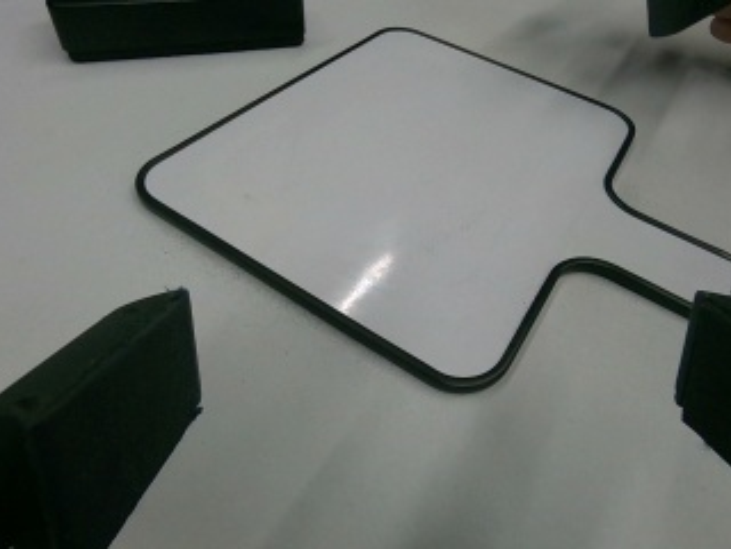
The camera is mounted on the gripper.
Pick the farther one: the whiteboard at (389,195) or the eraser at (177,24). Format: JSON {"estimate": "eraser"}
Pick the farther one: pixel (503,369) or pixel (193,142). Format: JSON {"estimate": "pixel (193,142)"}
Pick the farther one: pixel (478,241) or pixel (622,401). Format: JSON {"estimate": "pixel (478,241)"}
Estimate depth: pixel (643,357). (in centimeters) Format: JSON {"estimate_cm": 16.7}
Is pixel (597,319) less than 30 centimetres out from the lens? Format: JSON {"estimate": true}
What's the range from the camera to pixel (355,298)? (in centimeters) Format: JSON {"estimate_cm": 17.2}
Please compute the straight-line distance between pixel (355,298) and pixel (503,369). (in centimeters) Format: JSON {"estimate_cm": 5.5}
